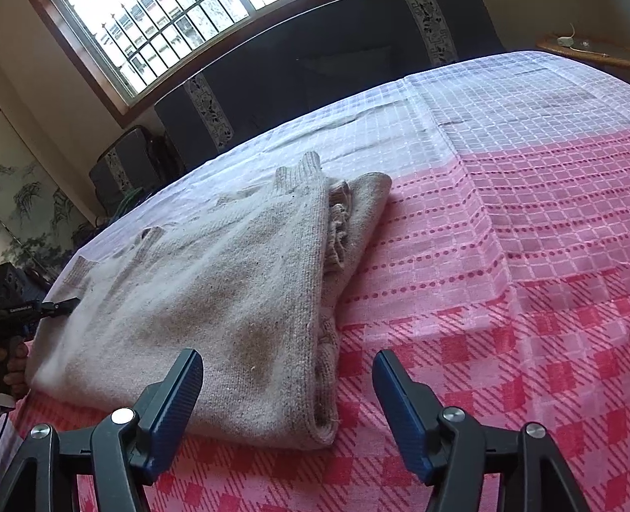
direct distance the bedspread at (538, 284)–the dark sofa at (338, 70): 1.104 metres
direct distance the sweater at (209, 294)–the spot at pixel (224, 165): 0.368 metres
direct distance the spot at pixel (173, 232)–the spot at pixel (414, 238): 0.247 metres
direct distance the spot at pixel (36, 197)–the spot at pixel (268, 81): 1.742 metres
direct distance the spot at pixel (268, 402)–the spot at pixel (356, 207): 0.139 metres
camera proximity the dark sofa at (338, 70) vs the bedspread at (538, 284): The bedspread
